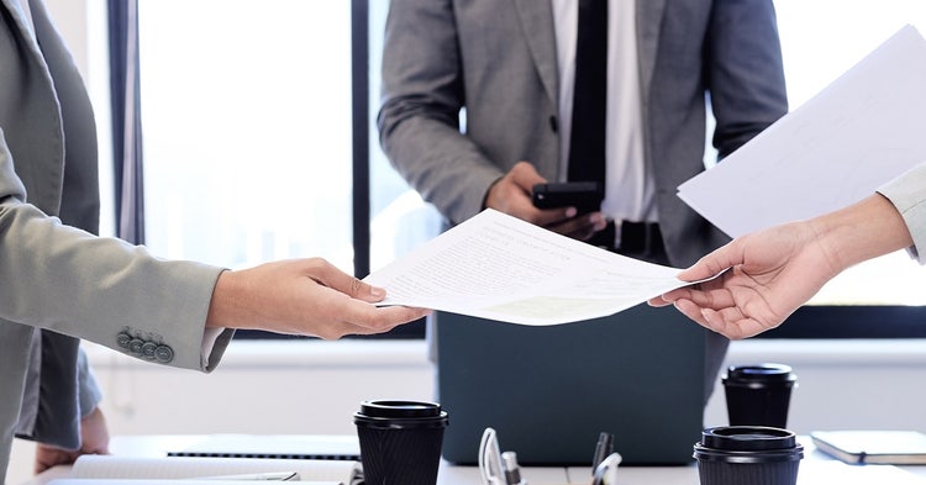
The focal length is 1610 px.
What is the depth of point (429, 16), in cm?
233.3
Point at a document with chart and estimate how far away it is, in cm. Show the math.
Pixel: (520, 275)
Edges: (369, 275), (683, 283)
Apparent size = √((683 − 369)² + (283 − 275)²) = 314 px
Physical size ≈ 29.4 cm
Depth = focal length × physical size ÷ apparent size = 1610 × 29.4 ÷ 314 = 150.7 cm
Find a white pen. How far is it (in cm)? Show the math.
Pixel: (257, 476)
Edges: (196, 478), (298, 475)
Apparent size = √((298 − 196)² + (478 − 475)²) = 102 px
Physical size ≈ 9.5 cm
Depth = focal length × physical size ÷ apparent size = 1610 × 9.5 ÷ 102 = 150.0 cm
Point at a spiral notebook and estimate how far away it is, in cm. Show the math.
Pixel: (277, 447)
Edges: (168, 452), (358, 447)
Apparent size = √((358 − 168)² + (452 − 447)²) = 190 px
Physical size ≈ 21.2 cm
Depth = focal length × physical size ÷ apparent size = 1610 × 21.2 ÷ 190 = 179.6 cm
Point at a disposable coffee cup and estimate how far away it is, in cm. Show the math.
Pixel: (758, 394)
Edges: (727, 399), (793, 386)
Apparent size = √((793 − 727)² + (399 − 386)²) = 67 px
Physical size ≈ 7.3 cm
Depth = focal length × physical size ÷ apparent size = 1610 × 7.3 ÷ 67 = 175.4 cm
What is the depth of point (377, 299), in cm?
151.2
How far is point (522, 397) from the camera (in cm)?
177.6
